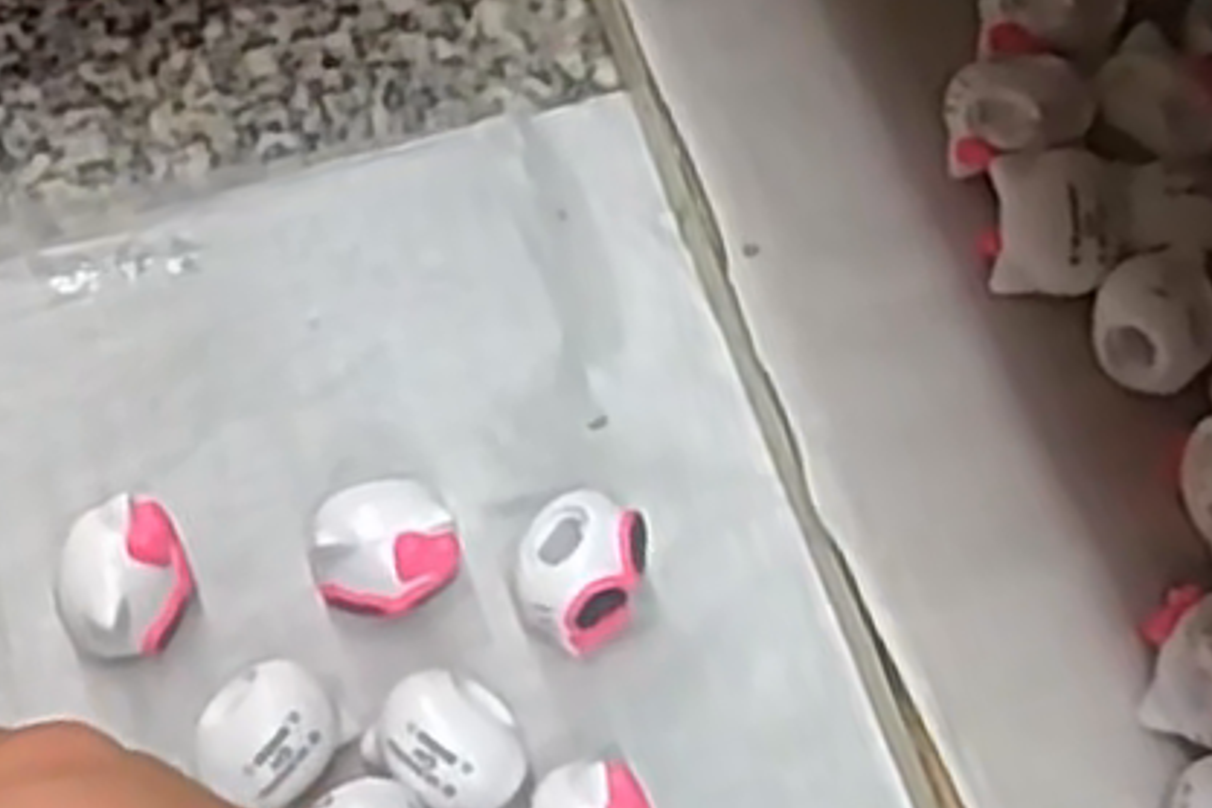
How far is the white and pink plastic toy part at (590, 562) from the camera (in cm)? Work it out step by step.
Edge pixels: (581, 489), (581, 656)
True size ≈ 2.9 cm
Size in the image = 656 - 489 = 167 px
Focal length ≈ 1850 px
Depth = focal length × true size / size in the image = 1850 × 2.9 / 167 = 32.1 cm
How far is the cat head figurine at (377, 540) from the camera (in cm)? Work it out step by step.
Edge pixels: (308, 549), (462, 549)
True size ≈ 2.6 cm
Size in the image = 462 - 308 = 154 px
Depth = focal length × true size / size in the image = 1850 × 2.6 / 154 = 31.2 cm
